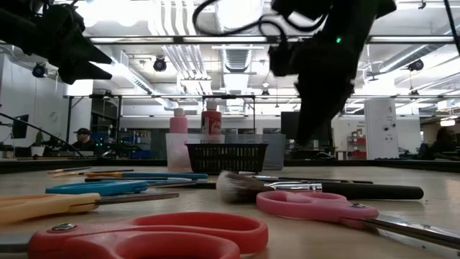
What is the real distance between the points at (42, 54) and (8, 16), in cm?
7.2
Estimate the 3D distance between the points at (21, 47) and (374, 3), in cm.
56.2
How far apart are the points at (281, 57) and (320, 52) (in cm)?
8.2
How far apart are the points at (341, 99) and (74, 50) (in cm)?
43.4
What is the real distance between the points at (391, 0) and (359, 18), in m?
0.058
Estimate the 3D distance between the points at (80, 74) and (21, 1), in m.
0.144
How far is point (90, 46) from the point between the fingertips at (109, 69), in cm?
5.7
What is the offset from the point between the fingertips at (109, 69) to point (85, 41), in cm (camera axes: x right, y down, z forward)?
-1.6, -3.7, -5.3
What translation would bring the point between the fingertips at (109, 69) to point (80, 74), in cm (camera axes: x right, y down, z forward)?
-6.6, 0.8, 0.9
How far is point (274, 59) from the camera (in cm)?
31.4
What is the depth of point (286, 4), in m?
0.287
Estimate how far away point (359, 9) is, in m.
0.277
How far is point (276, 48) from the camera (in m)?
0.315
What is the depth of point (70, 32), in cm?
39.7
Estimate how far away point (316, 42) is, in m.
0.294
